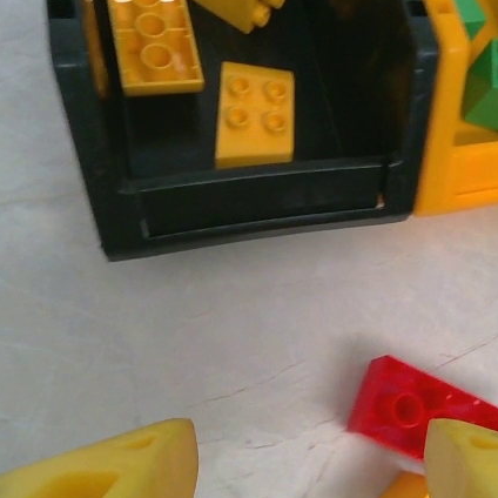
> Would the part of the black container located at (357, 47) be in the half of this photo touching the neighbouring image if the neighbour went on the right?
Yes
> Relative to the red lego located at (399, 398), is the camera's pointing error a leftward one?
Yes
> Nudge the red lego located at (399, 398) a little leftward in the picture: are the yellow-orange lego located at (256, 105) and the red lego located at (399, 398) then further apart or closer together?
Closer together
